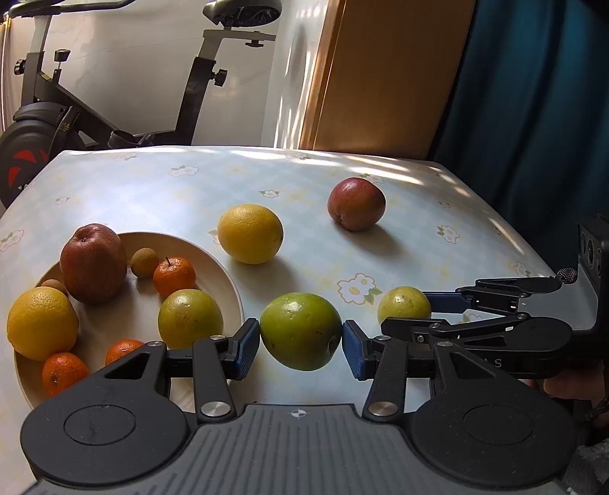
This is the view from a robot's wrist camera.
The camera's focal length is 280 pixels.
The green fruit at <301, 331> is how far from the camera?
139 mm
Identify whichever of the yellow orange at <250, 233> and the table at <419, 213> lies farther from the camera.
the table
Tell me how far into the scene the red apple at <357, 204> sits, measured from the camera.
309 mm
Of the two, point <456, 122> and the plate at <221, 282>, which is closest to the camera?
the plate at <221, 282>
Estimate the distance from the camera to point <153, 157>.
407 mm
What depth does the camera see point <120, 192> at?
324 mm
Compute the depth of point <200, 77> in camera coordinates.
641 mm
